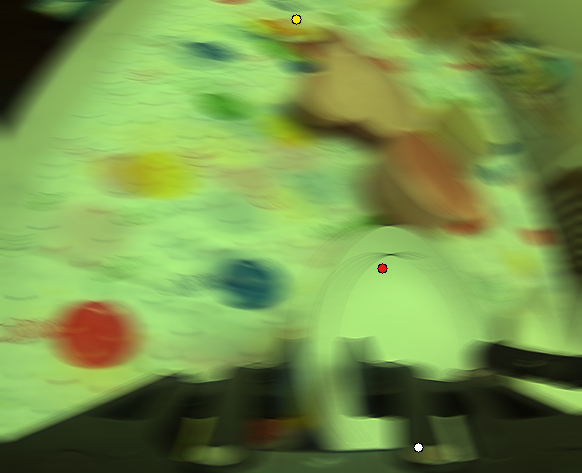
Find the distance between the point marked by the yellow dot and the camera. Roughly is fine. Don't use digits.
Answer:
five hundred five millimetres
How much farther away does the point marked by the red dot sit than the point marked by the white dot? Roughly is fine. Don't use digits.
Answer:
one hundred thirty-three millimetres
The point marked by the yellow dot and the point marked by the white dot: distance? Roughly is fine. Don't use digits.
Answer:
five hundred eighty-eight millimetres
